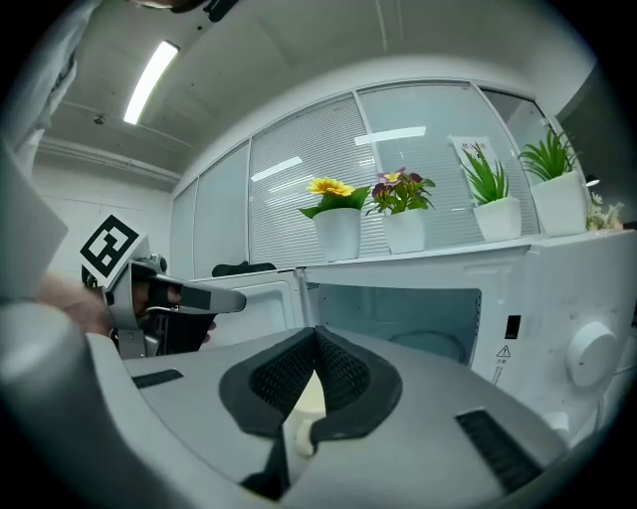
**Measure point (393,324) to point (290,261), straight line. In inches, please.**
31.9 inches

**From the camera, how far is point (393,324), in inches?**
15.0 inches

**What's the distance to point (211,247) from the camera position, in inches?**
57.1 inches

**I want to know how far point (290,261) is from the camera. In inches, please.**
41.9 inches

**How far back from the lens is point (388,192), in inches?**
8.9 inches

